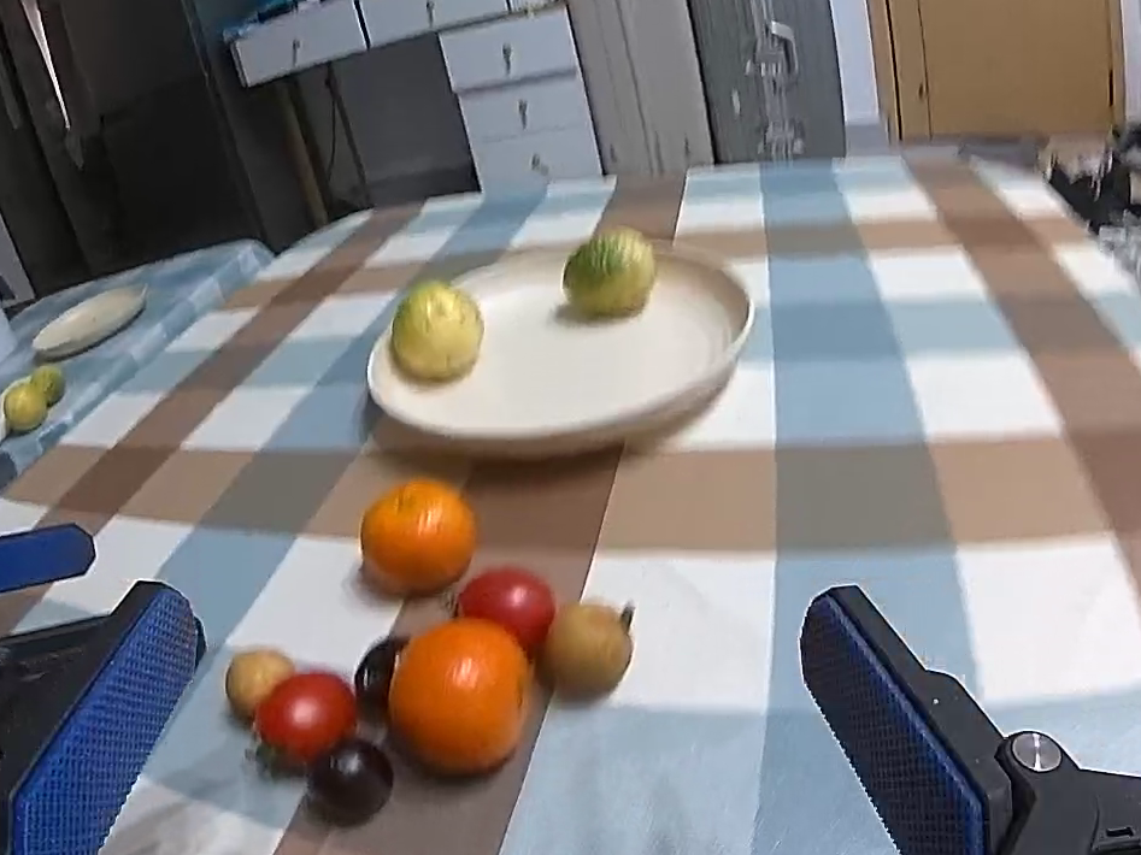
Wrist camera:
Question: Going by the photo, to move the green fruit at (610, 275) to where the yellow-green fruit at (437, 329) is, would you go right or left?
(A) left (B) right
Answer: A

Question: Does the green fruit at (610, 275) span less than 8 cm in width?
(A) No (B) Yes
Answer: B

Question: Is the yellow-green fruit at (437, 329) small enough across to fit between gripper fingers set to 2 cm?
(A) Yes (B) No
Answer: B

